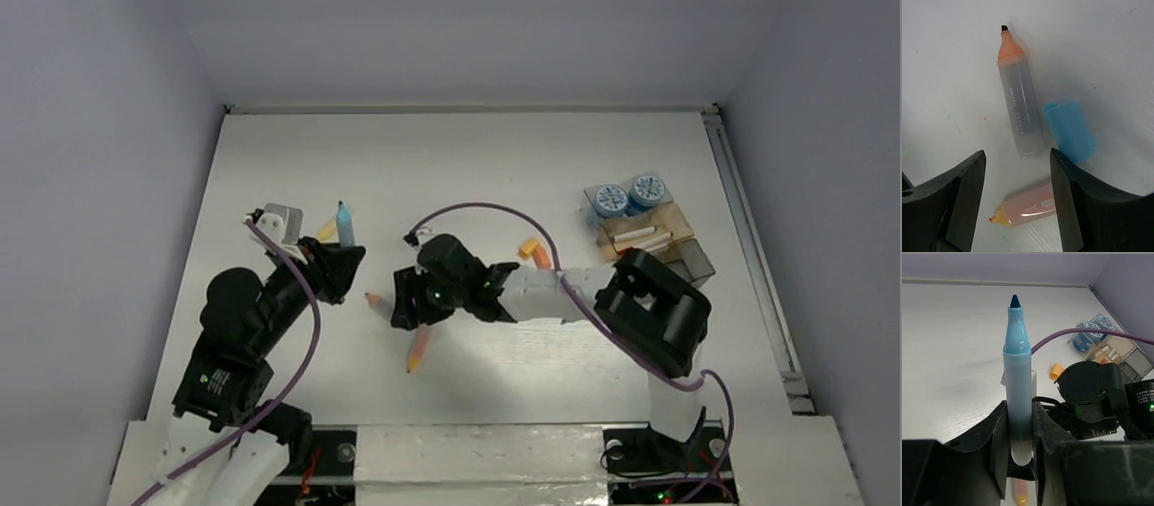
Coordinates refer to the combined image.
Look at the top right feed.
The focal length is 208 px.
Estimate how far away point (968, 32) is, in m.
0.179
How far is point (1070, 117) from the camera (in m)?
0.133
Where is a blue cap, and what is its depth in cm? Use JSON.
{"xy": [1069, 131], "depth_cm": 13.4}
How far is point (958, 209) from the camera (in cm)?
8.8
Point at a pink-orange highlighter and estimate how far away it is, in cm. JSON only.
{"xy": [1027, 209], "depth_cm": 16.9}
